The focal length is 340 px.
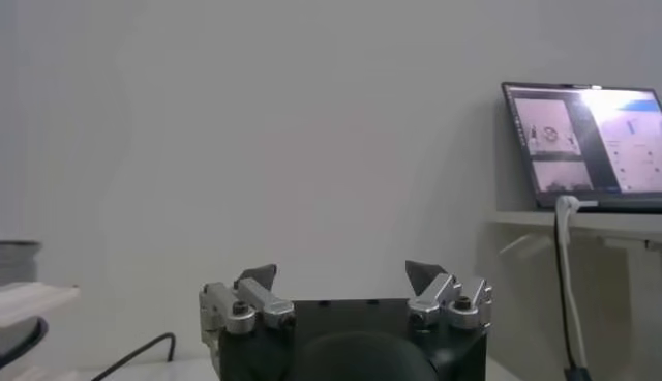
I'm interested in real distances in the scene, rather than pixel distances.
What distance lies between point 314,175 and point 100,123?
1.161 ft

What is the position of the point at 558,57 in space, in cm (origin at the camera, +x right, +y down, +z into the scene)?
(47.7, -29.5, 71.6)

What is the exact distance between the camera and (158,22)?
56.1 cm

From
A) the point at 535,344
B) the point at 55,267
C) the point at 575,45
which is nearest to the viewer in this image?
the point at 55,267

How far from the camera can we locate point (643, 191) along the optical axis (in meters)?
0.611

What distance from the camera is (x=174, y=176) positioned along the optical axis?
55.9 centimetres

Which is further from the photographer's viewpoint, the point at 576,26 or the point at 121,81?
the point at 576,26

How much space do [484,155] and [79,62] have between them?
72.6 cm

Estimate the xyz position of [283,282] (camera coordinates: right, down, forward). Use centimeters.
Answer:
(-8.5, 14.7, 58.8)

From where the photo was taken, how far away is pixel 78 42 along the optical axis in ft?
1.752

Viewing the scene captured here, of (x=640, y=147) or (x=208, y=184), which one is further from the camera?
(x=640, y=147)

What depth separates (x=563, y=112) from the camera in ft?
2.112

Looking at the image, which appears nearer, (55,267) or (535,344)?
(55,267)

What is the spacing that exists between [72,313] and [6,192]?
0.208 m

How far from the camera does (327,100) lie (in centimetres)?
61.4

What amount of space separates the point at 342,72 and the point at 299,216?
10.74 inches

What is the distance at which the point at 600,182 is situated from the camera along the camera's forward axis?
1.973ft

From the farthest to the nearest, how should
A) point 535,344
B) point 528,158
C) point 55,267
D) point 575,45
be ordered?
point 575,45 > point 535,344 > point 528,158 > point 55,267

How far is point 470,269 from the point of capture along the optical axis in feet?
2.141

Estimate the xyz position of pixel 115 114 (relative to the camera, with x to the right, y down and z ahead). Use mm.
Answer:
(-351, -132, 543)

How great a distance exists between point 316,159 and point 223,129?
16.5 cm

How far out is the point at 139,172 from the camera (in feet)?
1.800

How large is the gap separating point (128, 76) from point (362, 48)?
40.3 centimetres
